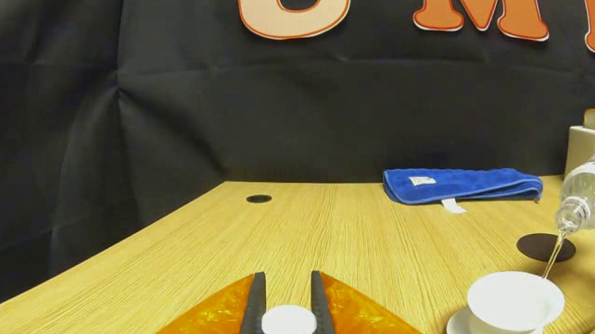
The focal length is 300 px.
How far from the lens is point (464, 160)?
2.125 ft

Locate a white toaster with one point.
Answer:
[585, 143]

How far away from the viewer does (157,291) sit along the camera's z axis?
0.930ft

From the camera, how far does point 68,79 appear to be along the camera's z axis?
479mm

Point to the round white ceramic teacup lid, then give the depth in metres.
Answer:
(287, 324), 0.101 metres

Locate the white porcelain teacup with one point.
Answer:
[514, 301]

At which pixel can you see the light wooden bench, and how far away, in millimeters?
(209, 257), 381 millimeters

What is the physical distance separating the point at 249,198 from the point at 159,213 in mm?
300

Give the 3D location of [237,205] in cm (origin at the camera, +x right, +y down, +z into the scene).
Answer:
(-12.6, 9.4, 61.3)

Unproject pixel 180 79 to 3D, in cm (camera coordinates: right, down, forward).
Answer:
(-29.2, -24.8, 66.9)

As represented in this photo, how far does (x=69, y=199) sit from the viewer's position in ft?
1.68

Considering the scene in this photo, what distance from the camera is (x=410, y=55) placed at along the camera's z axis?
588 mm

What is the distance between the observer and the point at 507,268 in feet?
0.95

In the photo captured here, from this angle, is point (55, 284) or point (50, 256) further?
point (50, 256)

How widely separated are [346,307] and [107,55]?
2.567 ft

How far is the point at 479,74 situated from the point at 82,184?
0.96 metres

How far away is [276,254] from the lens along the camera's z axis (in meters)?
0.40

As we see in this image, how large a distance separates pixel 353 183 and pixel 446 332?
0.54 metres

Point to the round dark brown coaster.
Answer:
(545,246)

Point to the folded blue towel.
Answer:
[462,185]

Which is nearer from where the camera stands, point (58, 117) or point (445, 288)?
point (445, 288)

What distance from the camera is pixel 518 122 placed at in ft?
1.87

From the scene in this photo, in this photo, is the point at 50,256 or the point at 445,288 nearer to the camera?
the point at 445,288
